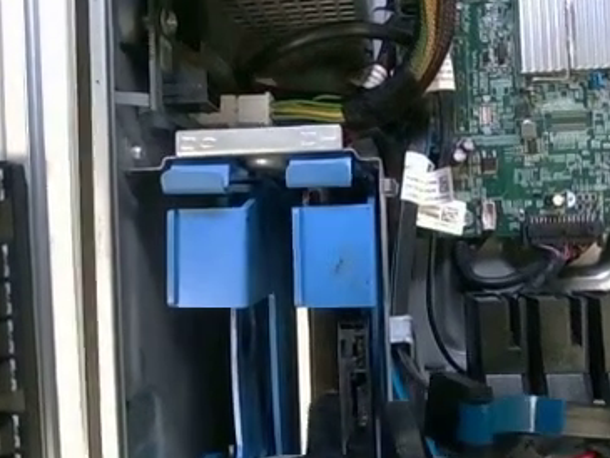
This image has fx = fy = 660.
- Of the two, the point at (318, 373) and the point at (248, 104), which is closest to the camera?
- The point at (318, 373)
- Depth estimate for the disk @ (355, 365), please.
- Approx. 17.8cm
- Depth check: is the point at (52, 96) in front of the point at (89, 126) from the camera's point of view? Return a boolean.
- False
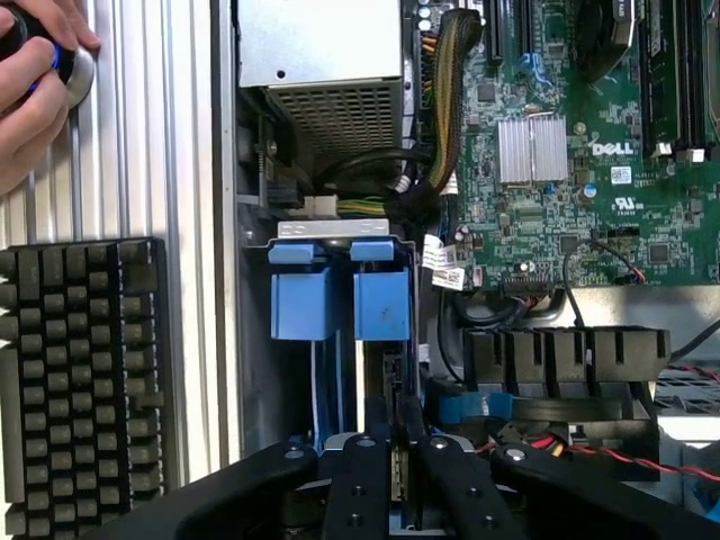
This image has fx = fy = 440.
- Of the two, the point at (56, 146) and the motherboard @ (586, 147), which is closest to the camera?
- The motherboard @ (586, 147)
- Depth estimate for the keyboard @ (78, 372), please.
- Approx. 32.1cm
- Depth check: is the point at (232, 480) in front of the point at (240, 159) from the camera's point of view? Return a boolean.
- True
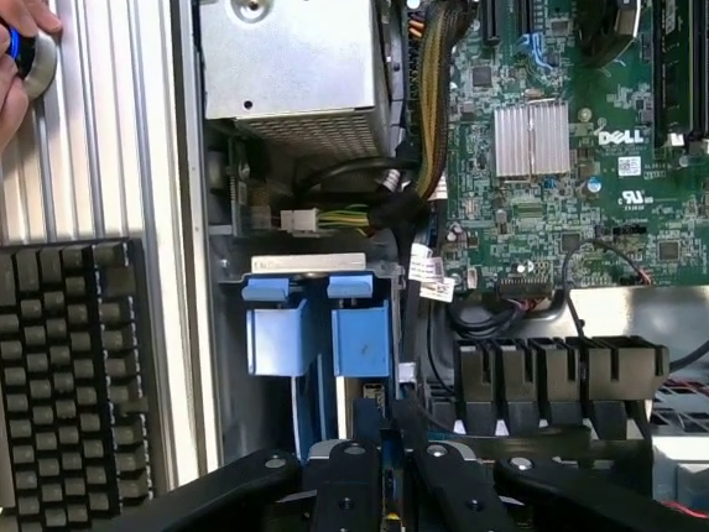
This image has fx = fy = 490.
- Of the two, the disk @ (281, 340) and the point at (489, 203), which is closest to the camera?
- The disk @ (281, 340)
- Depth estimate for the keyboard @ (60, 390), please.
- Approx. 34.3cm
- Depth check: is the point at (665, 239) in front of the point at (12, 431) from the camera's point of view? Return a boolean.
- True
